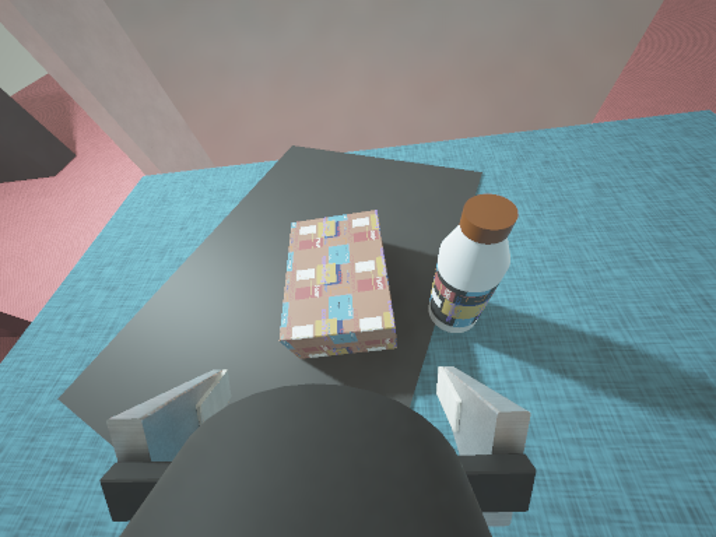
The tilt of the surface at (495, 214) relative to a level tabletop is 0 degrees.
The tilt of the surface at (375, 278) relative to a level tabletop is 0 degrees.
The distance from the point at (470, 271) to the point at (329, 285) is 12.2 centimeters.
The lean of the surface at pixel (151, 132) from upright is 0 degrees.
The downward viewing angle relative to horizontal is 55 degrees.
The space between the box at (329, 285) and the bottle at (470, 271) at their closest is 3.8 centimeters.
